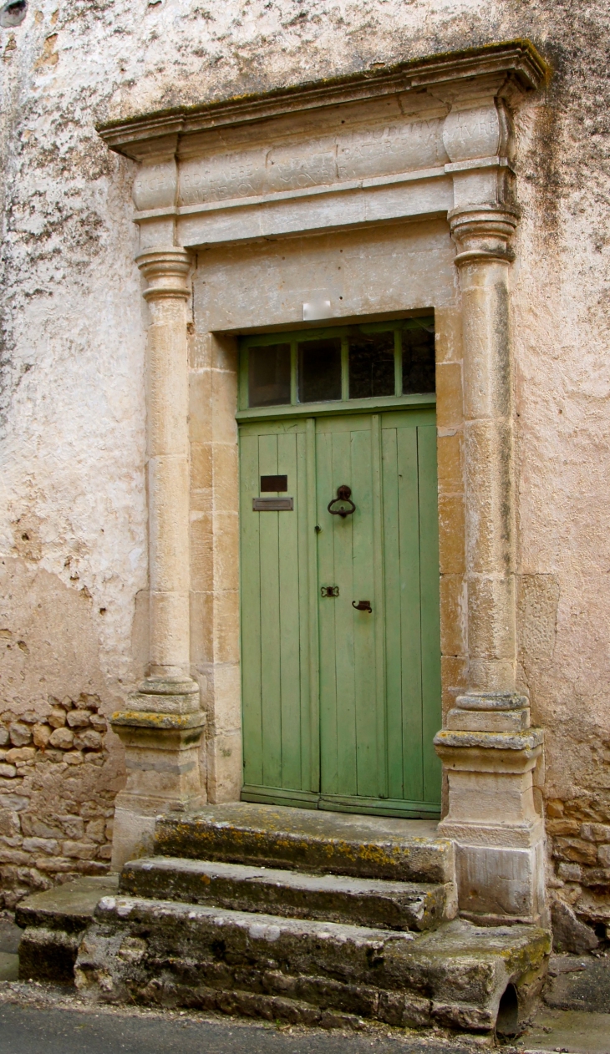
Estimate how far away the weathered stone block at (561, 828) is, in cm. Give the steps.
Opposite edges: (546, 827), (580, 827)
Actual size ≈ 14.0 cm
Apparent size = 580 - 546 = 34 px
Focal length ≈ 1080 px
Distance from the camera = focal length × actual size / apparent size = 1080 × 14.0 / 34 = 444.7 cm
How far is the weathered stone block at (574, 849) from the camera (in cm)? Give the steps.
Opposite edges: (552, 845), (597, 854)
Actual size ≈ 18.9 cm
Apparent size = √((597 - 552)² + (854 - 845)²) = 46 px
Distance from the camera = focal length × actual size / apparent size = 1080 × 18.9 / 46 = 443.7 cm
